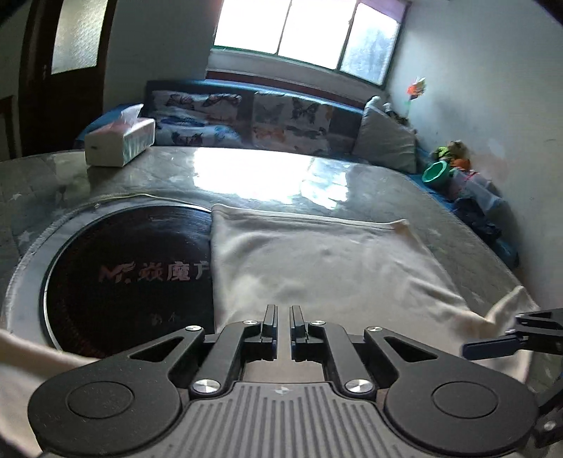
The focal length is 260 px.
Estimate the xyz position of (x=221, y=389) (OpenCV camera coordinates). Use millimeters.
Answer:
(-15, 37, 58)

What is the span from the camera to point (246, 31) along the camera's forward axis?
1855mm

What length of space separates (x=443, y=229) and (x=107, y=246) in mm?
534

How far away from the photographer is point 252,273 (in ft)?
0.78

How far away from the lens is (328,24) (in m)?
1.95

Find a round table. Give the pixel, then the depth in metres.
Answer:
(352, 183), 0.493 metres

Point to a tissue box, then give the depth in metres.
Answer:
(119, 141), 0.323 metres

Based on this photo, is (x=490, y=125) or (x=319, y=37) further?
(x=319, y=37)

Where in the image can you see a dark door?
[67,70]

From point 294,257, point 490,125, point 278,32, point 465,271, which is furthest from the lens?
point 278,32

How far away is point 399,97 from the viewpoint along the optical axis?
234.4 cm

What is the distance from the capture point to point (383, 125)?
188.4 cm

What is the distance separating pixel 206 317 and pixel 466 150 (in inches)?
94.88

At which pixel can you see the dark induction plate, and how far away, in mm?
[123,274], 204 mm

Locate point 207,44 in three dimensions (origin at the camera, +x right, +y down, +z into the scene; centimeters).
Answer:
(-50.7, -139.1, 136.0)

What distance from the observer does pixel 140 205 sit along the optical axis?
11.33 inches

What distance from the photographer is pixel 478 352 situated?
16.0 cm

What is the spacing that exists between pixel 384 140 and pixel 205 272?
212.3 centimetres

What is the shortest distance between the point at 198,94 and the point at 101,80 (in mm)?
784

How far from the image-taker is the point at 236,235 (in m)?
0.28

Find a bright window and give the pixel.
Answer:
[305, 31]

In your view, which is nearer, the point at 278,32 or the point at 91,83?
the point at 91,83
